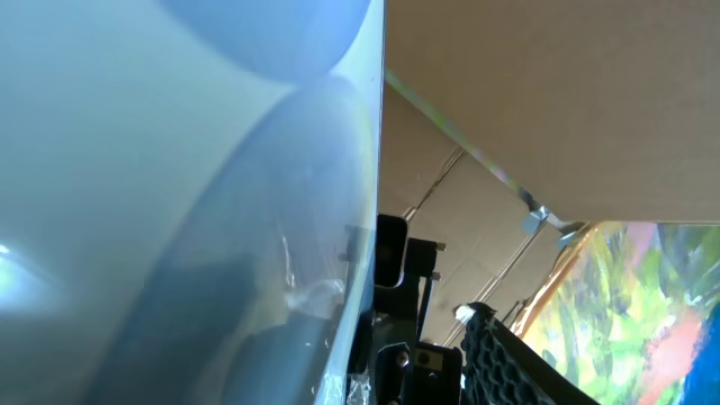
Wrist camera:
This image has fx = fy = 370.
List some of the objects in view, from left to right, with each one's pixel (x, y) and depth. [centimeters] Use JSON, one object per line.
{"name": "brown cardboard sheet", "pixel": [414, 152], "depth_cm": 101.2}
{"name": "brown cardboard sheet", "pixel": [478, 218], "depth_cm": 102.8}
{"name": "brown cardboard sheet", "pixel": [536, 263], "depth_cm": 104.3}
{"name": "brown cardboard sheet", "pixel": [603, 110], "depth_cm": 54.3}
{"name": "colorful abstract painting", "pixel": [633, 318], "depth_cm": 106.2}

